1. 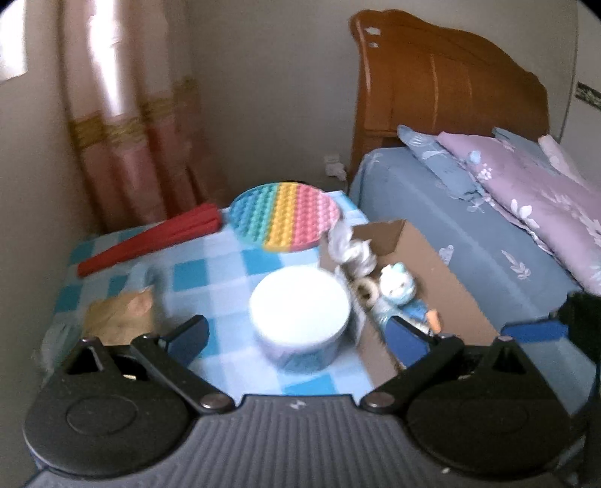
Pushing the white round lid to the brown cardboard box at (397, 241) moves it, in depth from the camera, farther
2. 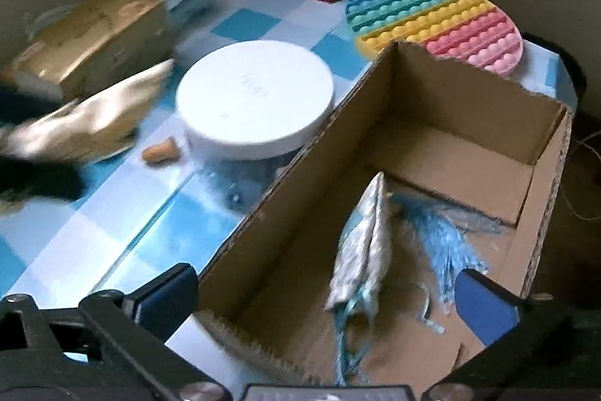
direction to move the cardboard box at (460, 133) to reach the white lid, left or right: left
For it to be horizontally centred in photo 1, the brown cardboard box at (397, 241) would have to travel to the left.
